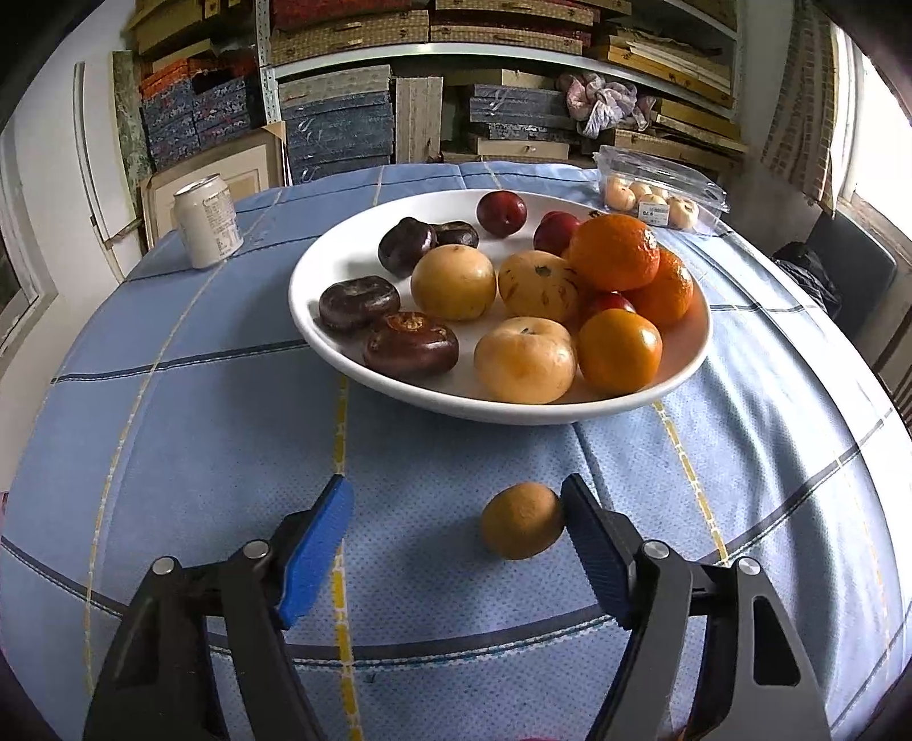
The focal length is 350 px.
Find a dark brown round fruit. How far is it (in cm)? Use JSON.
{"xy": [406, 343], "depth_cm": 14.1}
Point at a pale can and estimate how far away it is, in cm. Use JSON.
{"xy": [204, 207], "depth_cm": 23.1}
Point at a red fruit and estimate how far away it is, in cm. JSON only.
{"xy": [501, 209], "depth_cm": 24.7}
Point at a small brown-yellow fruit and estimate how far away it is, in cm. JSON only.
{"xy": [524, 521], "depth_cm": 10.3}
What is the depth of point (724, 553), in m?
0.11
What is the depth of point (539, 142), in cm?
101.4
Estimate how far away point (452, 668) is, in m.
0.09
